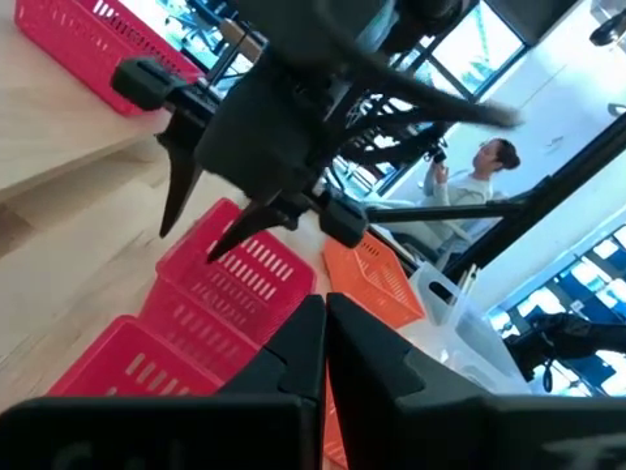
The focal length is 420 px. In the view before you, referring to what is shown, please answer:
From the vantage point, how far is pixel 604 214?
3632 millimetres

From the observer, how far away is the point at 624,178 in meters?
3.564

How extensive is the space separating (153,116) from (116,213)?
13.5 cm

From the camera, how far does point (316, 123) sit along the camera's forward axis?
21.3 centimetres

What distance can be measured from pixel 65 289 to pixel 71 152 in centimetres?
9.9

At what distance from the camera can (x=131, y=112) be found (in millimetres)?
389

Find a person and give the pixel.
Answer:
(496,163)

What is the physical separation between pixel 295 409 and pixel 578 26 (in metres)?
4.269

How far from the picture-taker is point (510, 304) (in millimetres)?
3892

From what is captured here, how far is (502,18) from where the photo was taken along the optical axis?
358.7 cm

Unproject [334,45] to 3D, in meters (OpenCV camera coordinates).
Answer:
(0.008, -0.078, 0.175)

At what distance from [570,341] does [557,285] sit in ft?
11.003

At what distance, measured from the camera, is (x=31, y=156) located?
0.258 meters

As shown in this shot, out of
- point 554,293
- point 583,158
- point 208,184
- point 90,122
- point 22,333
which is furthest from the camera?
point 554,293

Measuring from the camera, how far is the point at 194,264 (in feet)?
1.220

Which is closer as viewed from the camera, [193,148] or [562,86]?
[193,148]

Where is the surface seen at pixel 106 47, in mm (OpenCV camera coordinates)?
(-183, -165, 360)

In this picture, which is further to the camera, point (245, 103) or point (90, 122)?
point (90, 122)
